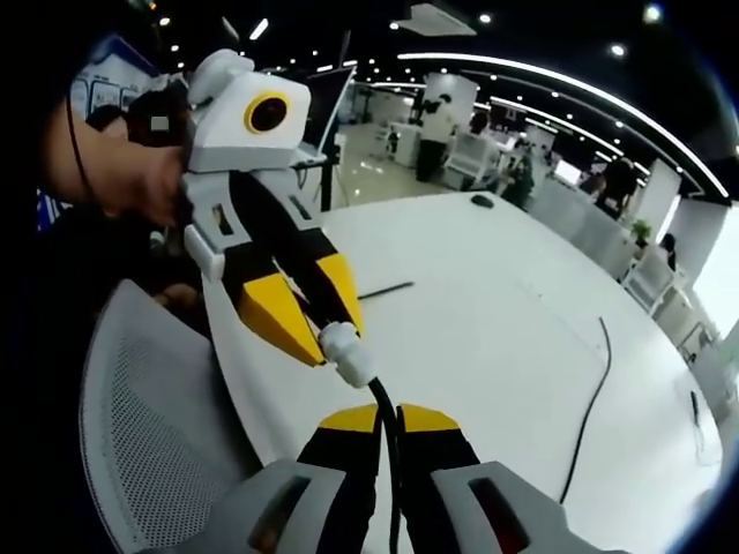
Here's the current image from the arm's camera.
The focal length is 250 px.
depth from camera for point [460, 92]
3.903 m.
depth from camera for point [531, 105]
3.671 m.
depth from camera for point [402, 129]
3.422 m.
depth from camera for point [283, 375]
0.276 m.
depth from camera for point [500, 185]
2.589 m.
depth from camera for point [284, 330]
0.100 m.
